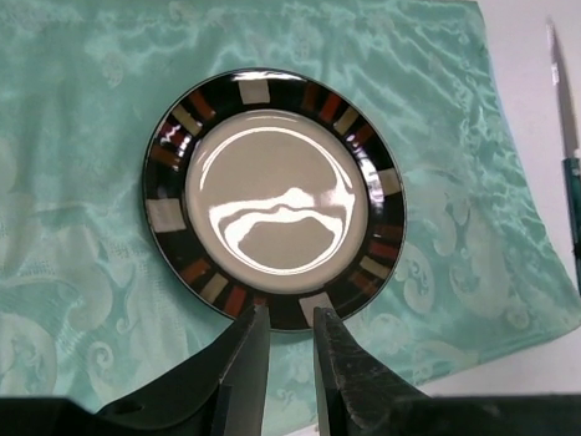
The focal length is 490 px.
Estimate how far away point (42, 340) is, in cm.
32.1
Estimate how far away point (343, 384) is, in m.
0.085
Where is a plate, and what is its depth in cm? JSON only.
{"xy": [274, 202], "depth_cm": 40.4}
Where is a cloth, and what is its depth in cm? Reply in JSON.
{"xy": [39, 87], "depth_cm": 35.9}
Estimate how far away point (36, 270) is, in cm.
32.8
